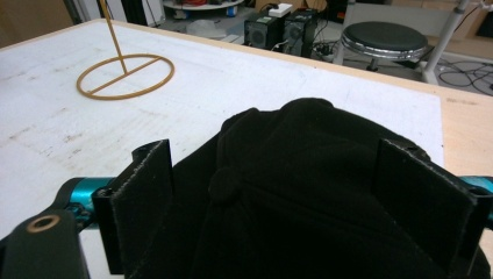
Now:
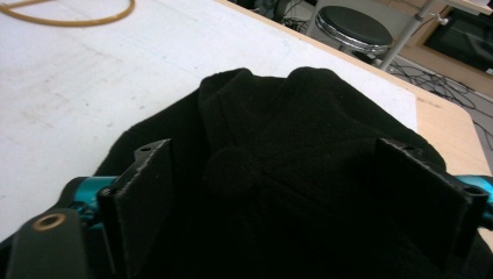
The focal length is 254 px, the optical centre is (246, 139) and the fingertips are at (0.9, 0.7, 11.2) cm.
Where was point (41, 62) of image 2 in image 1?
[113, 127]
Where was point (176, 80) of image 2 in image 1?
[208, 124]
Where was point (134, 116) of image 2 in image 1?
[178, 158]
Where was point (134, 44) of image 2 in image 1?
[175, 101]
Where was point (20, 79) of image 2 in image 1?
[102, 142]
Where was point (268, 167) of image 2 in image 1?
[246, 177]
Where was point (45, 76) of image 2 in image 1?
[117, 137]
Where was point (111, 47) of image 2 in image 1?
[159, 107]
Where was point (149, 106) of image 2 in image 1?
[189, 148]
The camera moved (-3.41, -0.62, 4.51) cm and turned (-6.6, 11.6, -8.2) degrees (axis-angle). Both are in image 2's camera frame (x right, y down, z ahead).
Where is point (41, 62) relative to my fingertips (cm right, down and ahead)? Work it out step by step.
In image 1: (113, 127)
Lens distortion: small
Without the rotation = (113, 127) rotated by (6.6, -11.6, 8.2) degrees = (41, 67)
Disparity in y = 67 - 62 = 5 px, too small to triangulate
Estimated depth ≈ 23.9 cm
Right of the camera ≈ -19.5 cm
Down from the camera ≈ -7.3 cm
From the fingertips = (right, down, depth) - fingertips = (-19.5, -7.3, 23.9) - (0.9, 0.7, 11.2) = (-20.4, -8.0, 12.7) cm
Would the fingertips close on that exact spot? no
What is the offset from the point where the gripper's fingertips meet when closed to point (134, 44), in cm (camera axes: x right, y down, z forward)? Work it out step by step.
In image 1: (175, 101)
Lens distortion: small, but the point shifts too little to triangulate reliably
Estimated depth ≈ 29.3 cm
Right of the camera = (x - centre x) × depth / focal length = (134 - 246) × 29.3 / 254 = -12.9 cm
Down from the camera = (y - centre y) × depth / focal length = (44 - 139) × 29.3 / 254 = -11.0 cm
From the fingertips = (right, down, depth) - fingertips = (-12.9, -11.0, 29.3) - (0.9, 0.7, 11.2) = (-13.8, -11.7, 18.1) cm
Would the fingertips close on that exact spot? no
